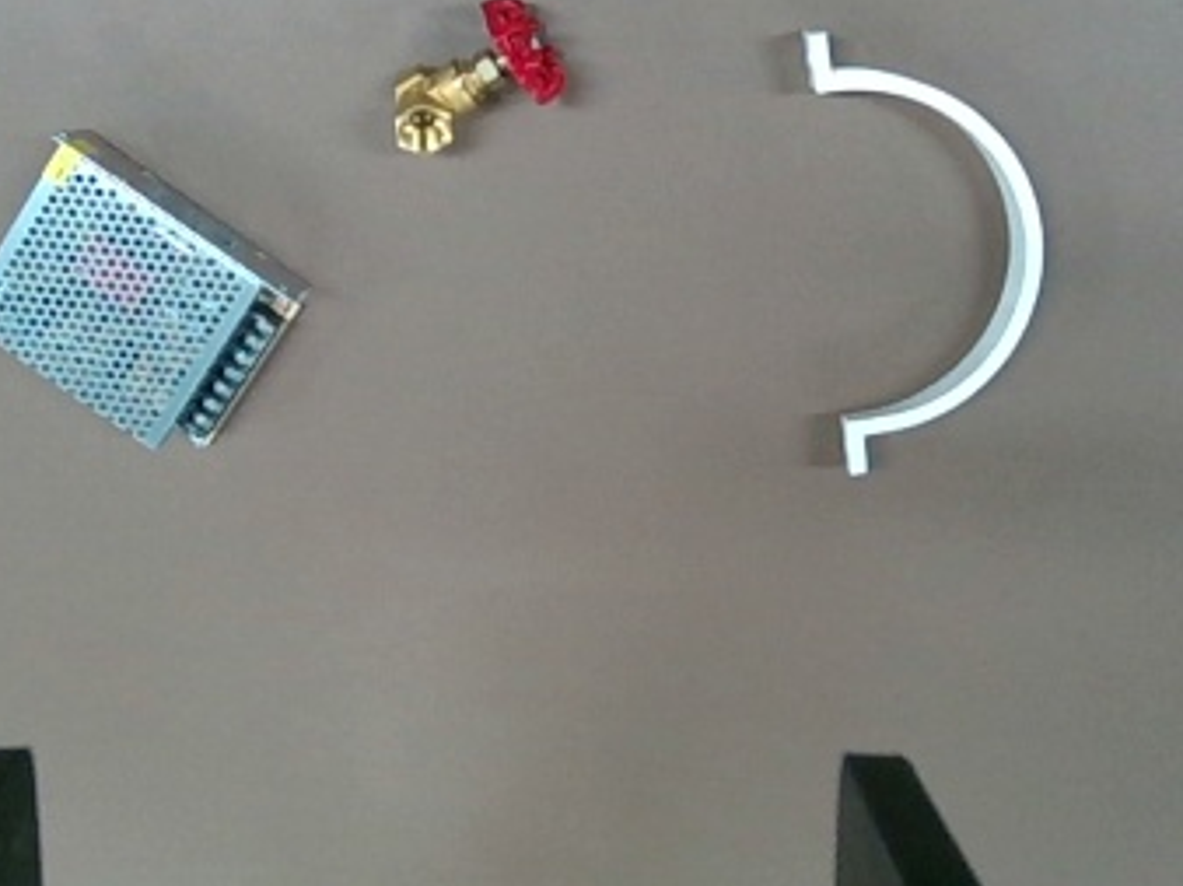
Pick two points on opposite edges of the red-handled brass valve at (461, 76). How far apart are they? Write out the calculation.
Actual size ≈ 7.1 cm
Edge pixels: (396, 105), (543, 40)
Apparent size = sqrt((543 - 396)^2 + (105 - 40)^2) = 161 px
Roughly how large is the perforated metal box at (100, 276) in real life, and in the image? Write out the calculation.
Actual size ≈ 12.6 cm
Edge pixels: (17, 221), (250, 376)
Apparent size = sqrt((250 - 17)^2 + (376 - 221)^2) = 280 px
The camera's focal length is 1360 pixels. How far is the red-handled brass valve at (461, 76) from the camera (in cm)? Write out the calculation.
Depth = focal length * actual size / apparent size = 1360 * 7.1 / 161 = 60.0 cm
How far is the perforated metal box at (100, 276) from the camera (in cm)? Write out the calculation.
Depth = focal length * actual size / apparent size = 1360 * 12.6 / 280 = 61.2 cm
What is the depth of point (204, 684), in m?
0.690
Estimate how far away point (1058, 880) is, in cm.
67.3
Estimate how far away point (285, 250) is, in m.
0.639
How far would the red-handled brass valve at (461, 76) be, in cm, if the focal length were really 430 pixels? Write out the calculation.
Depth = focal length * actual size / apparent size = 430 * 7.1 / 161 = 19.0 cm
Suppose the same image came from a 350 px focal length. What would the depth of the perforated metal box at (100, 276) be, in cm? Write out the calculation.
Depth = focal length * actual size / apparent size = 350 * 12.6 / 280 = 15.8 cm
